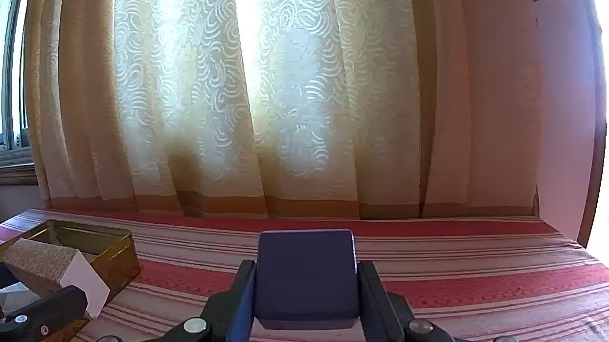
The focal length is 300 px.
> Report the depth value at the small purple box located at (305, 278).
Maybe 109 millimetres.
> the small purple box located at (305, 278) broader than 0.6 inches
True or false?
true
